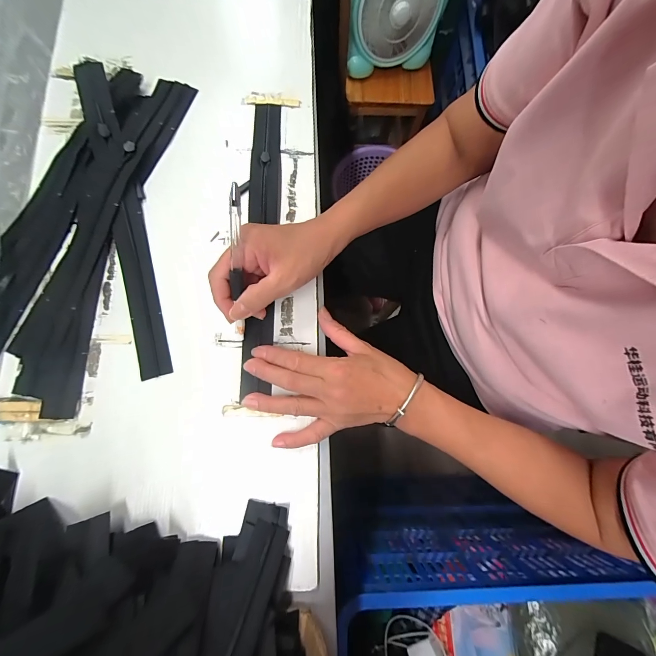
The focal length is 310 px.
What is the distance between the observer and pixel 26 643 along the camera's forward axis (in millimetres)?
187

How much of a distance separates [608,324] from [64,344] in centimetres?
45.3

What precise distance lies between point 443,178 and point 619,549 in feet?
1.284

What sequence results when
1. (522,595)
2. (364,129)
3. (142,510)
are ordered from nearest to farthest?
(142,510), (522,595), (364,129)

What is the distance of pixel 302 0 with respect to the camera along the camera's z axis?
41.1 centimetres

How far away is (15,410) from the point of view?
0.287 metres

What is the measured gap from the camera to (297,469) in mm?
296

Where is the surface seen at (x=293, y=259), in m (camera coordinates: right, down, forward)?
(-0.030, -0.060, 0.270)

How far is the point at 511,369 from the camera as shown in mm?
319

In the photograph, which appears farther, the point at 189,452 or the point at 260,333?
the point at 260,333

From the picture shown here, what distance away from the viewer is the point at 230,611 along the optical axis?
0.233 meters

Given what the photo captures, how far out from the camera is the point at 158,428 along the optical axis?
0.295m

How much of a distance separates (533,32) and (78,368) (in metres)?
0.478

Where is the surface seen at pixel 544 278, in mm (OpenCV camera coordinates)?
(177, -40, 252)

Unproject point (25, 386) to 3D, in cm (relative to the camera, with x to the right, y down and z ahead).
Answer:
(-29.0, 5.6, 29.4)

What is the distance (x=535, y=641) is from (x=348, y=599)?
363 millimetres

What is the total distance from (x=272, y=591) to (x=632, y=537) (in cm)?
28.6

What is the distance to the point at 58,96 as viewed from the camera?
36.1 cm

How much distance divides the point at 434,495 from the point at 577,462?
0.609 m

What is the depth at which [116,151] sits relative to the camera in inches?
12.94

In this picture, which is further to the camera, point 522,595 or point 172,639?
point 522,595

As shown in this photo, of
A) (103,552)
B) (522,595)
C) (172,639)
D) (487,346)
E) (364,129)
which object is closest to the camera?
(172,639)

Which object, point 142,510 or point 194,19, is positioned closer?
point 142,510
